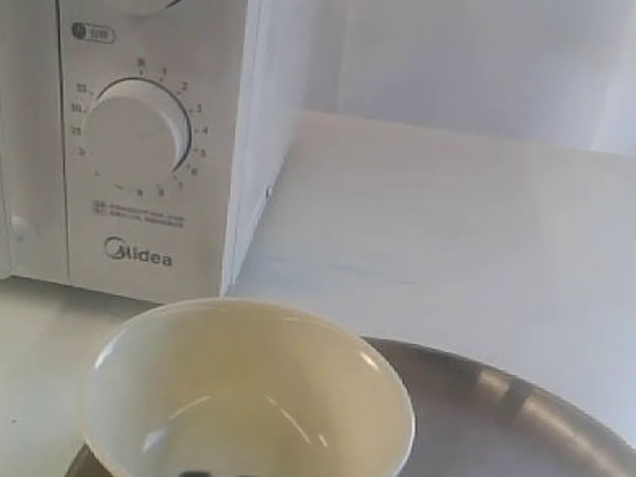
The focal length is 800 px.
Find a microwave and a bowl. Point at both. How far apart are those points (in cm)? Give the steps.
Microwave: at (81, 127), depth ≈ 36.4 cm
Bowl: at (232, 388), depth ≈ 36.7 cm
Difference across the image ≈ 13.8 cm
Depth difference = 36.7 - 36.4 = 0.3 cm
Straight-line distance = sqrt(difference across the image^2 + depth difference^2) = sqrt(13.8^2 + 0.3^2) = 13.8 cm
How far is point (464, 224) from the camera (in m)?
0.568
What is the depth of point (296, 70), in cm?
53.7
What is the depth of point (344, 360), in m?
0.343
